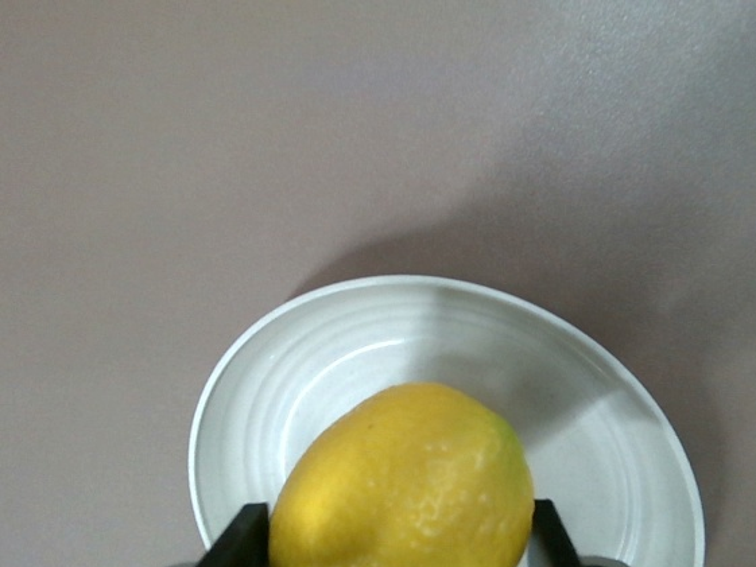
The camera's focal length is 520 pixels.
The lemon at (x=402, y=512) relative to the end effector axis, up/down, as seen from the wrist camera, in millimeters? 23 millimeters up
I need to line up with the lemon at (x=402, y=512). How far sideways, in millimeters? 3 millimeters right
